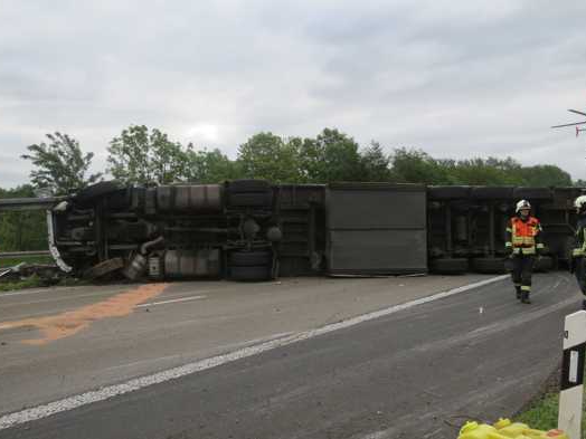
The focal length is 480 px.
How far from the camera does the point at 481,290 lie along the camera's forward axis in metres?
8.23

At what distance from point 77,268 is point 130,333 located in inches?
240

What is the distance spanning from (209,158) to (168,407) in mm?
57716

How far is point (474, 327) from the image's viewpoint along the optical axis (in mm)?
5491

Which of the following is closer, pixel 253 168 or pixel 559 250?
pixel 559 250

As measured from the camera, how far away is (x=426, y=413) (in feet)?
10.3

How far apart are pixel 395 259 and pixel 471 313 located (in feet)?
14.2

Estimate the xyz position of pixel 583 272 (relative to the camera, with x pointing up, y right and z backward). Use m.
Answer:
(-0.73, 4.00, -6.32)

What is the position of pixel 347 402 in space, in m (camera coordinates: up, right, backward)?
(-1.30, 0.39, -3.36)

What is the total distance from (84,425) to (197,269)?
7519 mm

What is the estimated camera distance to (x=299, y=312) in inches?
262

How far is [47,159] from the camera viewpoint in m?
30.1

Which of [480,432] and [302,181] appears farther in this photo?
[302,181]

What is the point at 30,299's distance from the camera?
330 inches

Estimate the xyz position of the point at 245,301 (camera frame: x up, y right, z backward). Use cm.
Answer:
(-131, -76, -772)

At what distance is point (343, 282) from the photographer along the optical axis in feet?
32.7

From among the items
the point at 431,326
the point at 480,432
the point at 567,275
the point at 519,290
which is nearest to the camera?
the point at 480,432

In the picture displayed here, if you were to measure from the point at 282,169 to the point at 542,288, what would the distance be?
4623cm

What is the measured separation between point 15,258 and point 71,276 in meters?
9.02

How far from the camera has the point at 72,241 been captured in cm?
1070

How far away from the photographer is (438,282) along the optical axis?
9562 millimetres

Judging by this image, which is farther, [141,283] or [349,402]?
[141,283]

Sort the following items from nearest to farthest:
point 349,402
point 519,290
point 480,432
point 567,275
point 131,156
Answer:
point 480,432 → point 349,402 → point 519,290 → point 567,275 → point 131,156
